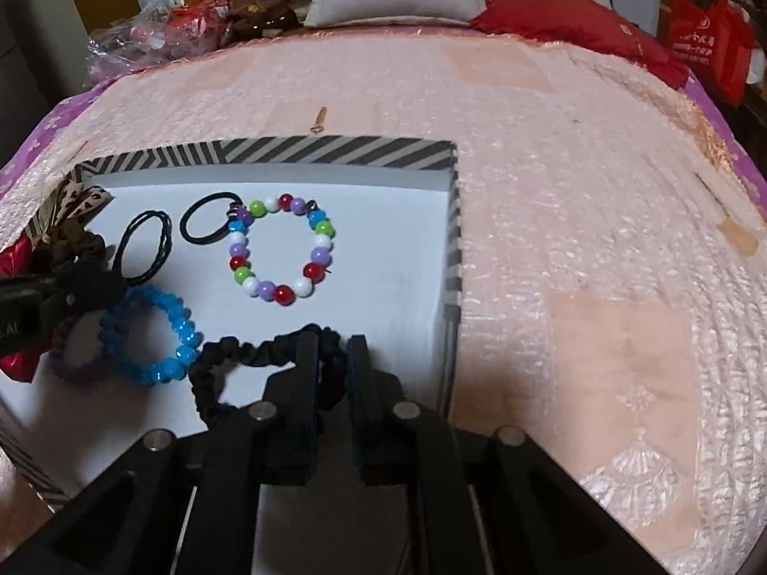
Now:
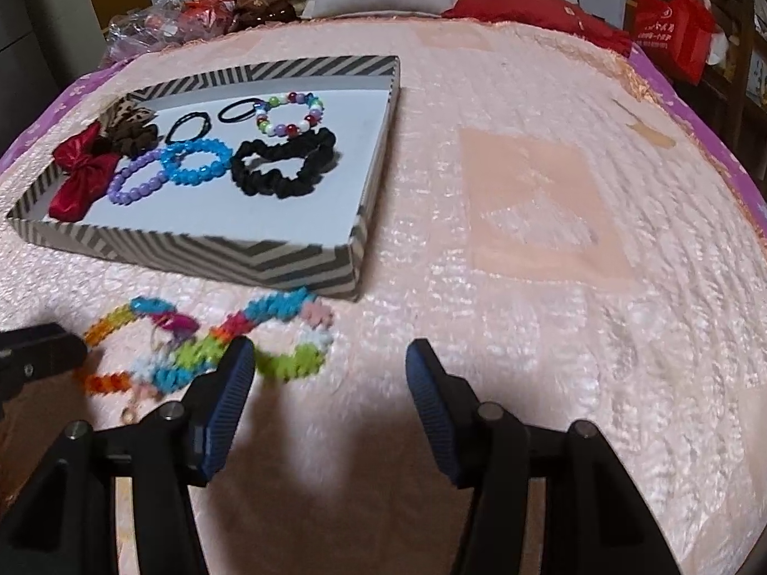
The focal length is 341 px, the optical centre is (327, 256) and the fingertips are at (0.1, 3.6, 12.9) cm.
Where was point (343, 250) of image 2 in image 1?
out of view
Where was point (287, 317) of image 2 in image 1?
out of view
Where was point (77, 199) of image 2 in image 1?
[20, 350]
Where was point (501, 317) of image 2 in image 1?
out of view
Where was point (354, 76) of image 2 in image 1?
[383, 168]
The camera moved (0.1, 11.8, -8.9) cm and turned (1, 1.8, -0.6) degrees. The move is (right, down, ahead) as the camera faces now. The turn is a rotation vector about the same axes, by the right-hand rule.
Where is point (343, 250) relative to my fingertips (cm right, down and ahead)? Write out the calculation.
In image 1: out of view, so can't triangulate
Depth by eye ≈ 12.6 cm
Right of the camera = (x - centre x) × depth / focal length = (343 - 327) × 12.6 / 341 = 0.6 cm
Down from the camera = (y - centre y) × depth / focal length = (250 - 256) × 12.6 / 341 = -0.2 cm
From the fingertips = (right, down, depth) - fingertips = (0.6, -0.2, 12.6) - (0.1, 3.6, 12.9) = (0.5, -3.8, -0.3) cm
Would closing now pinch that exact spot? no
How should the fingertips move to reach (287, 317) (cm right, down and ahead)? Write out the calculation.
In image 1: out of view, so can't triangulate
Depth by eye ≈ 14.9 cm
Right of the camera = (x - centre x) × depth / focal length = (287 - 327) × 14.9 / 341 = -1.7 cm
Down from the camera = (y - centre y) × depth / focal length = (317 - 256) × 14.9 / 341 = 2.7 cm
From the fingertips = (right, down, depth) - fingertips = (-1.7, 2.7, 14.9) - (0.1, 3.6, 12.9) = (-1.8, -0.9, 2.0) cm
Would closing now pinch that exact spot? no
